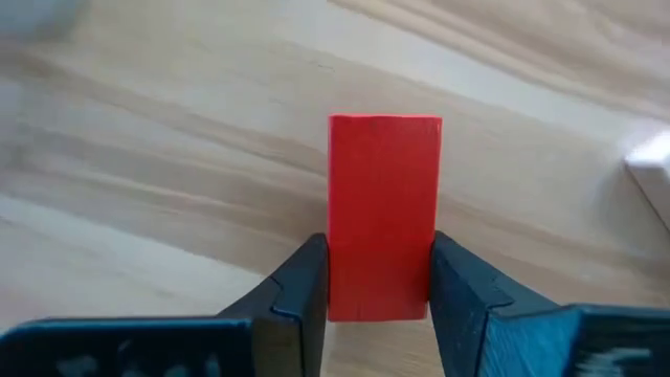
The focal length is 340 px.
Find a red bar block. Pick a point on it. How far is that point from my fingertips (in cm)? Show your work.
Where the fingertips would meet: at (375, 247), depth ≈ 10.9 cm
Red bar block: at (384, 146), depth ≈ 9.0 cm
Ahead = object depth - fingertip depth = 9.0 - 10.9 = -1.9 cm
Right of the fingertips ≈ 0.1 cm
Down from the fingertips ≈ -3.0 cm
Total distance = √(ahead² + right² + down²) = √((-1.9)² + 0.1² + (-3.0)²) = 3.6 cm
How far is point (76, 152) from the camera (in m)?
0.138
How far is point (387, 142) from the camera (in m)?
0.090
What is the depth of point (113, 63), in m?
0.133
